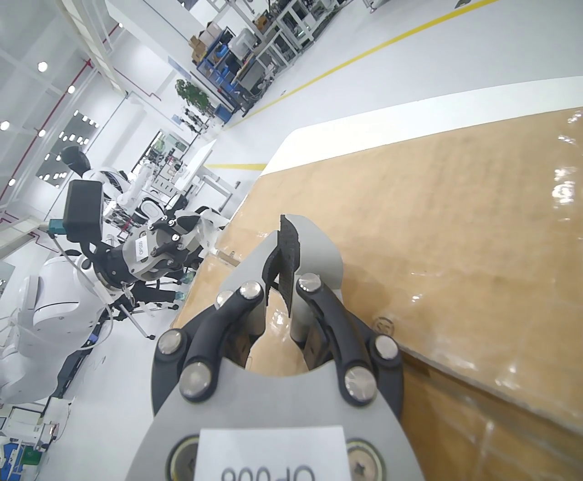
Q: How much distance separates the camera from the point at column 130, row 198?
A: Approximately 169.6 cm.
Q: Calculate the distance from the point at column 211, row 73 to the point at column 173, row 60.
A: Approximately 88.2 cm.
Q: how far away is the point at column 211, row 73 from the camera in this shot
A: Approximately 506.2 cm.
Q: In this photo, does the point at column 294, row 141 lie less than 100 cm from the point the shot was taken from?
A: Yes.
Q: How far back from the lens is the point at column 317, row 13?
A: Approximately 382.4 cm.
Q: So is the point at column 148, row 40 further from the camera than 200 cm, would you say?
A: Yes.
